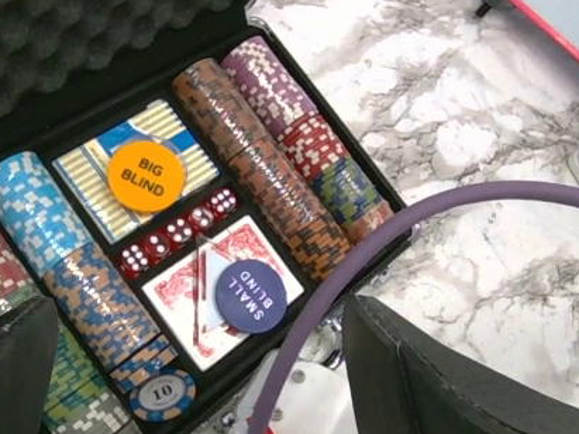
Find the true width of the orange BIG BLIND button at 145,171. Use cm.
Around 4.9 cm
